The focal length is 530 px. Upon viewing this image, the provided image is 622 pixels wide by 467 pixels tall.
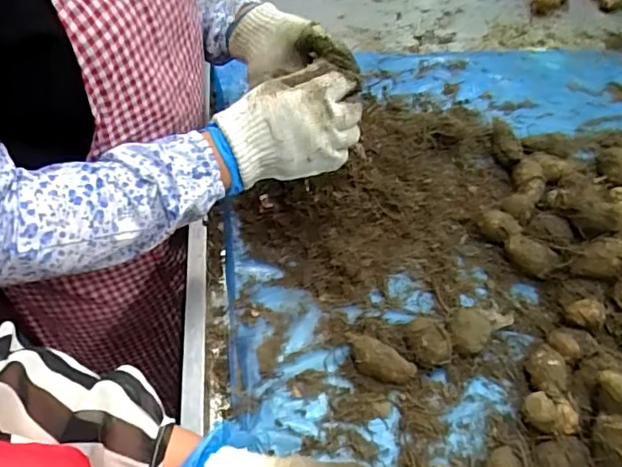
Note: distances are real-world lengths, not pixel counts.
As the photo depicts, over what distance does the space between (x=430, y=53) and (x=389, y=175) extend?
292 mm

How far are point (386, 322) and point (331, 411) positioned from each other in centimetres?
10.5

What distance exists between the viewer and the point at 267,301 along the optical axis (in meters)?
0.544

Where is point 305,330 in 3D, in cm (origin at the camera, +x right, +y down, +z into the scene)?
(-0.6, 9.6, 52.6)

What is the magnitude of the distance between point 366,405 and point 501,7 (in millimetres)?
743

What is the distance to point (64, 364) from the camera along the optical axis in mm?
339

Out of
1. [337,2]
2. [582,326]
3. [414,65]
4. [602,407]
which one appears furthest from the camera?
[337,2]

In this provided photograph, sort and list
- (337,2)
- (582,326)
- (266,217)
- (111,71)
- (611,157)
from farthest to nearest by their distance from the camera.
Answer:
(337,2) > (611,157) > (266,217) > (582,326) > (111,71)

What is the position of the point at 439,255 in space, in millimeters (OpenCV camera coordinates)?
(142, 25, 585)

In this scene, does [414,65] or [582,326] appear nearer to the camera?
[582,326]

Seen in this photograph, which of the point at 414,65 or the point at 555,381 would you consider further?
the point at 414,65

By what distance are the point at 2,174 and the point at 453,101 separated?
583 mm

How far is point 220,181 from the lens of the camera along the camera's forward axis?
452 millimetres

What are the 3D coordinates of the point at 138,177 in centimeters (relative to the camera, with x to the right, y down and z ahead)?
(-13.7, -4.5, 42.4)

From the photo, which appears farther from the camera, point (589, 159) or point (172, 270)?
point (589, 159)

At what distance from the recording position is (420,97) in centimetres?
75.8

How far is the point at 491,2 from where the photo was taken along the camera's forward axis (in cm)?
92.5

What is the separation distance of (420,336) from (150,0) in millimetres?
375

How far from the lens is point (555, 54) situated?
83.7 centimetres

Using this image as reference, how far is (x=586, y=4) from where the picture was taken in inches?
36.08

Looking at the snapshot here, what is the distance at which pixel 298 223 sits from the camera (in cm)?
58.2

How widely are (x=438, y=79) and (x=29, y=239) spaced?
603 millimetres

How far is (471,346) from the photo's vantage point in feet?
1.634
